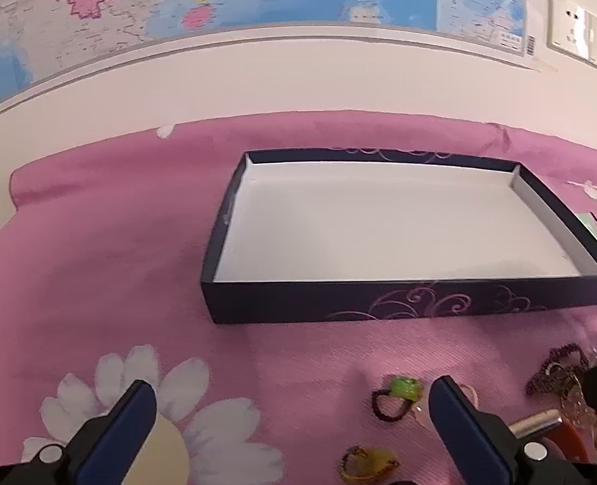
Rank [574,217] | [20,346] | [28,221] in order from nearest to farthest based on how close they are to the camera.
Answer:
[20,346], [574,217], [28,221]

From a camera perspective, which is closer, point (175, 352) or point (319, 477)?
point (319, 477)

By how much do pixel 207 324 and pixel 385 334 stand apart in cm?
10.2

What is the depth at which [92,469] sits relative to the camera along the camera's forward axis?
0.055 m

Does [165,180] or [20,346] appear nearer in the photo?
[20,346]

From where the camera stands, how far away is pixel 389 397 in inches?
5.75

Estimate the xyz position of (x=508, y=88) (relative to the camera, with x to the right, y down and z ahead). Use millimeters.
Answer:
(285, -222, 365)

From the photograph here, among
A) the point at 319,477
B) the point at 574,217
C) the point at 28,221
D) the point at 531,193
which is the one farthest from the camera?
the point at 28,221

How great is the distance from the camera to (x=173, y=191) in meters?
0.336

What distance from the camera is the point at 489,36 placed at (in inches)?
12.81

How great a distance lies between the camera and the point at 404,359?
164 millimetres

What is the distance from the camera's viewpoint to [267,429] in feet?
0.443

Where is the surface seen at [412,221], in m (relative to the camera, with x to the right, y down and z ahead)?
(0.093, -0.018, 0.265)

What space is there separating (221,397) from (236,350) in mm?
30

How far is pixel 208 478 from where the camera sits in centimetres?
11.5

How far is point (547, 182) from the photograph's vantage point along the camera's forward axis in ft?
1.123

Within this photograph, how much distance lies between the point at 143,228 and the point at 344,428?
0.235m

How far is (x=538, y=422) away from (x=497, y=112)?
16.52 inches

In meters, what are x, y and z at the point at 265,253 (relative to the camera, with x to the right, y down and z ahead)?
(-0.023, 0.008, 0.236)

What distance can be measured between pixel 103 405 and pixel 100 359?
33mm

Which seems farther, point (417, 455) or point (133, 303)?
point (133, 303)

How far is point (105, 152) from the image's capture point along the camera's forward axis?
37.9 cm

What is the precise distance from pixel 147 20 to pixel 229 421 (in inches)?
16.49
